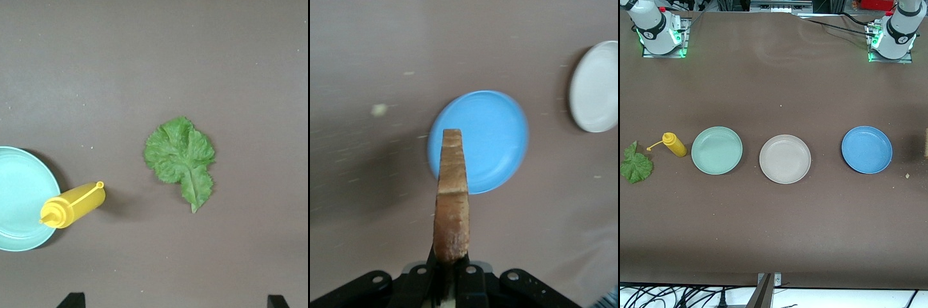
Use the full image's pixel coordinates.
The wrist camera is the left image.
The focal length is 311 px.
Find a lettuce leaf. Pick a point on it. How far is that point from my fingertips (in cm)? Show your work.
Where the fingertips would meet: pixel (179, 301), depth ~ 16.4 cm
Lettuce leaf: pixel (181, 161), depth ~ 54.8 cm
Forward = object depth - fingertip depth = 54.8 - 16.4 = 38.4 cm
Right of the fingertips ~ -2.0 cm
Down from the fingertips ~ -10.9 cm
Total distance = sqrt(forward**2 + right**2 + down**2) = sqrt(38.4**2 + (-2.0)**2 + (-10.9)**2) = 40.0 cm
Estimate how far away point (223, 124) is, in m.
0.549
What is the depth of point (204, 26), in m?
0.521
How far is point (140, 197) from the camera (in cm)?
57.9
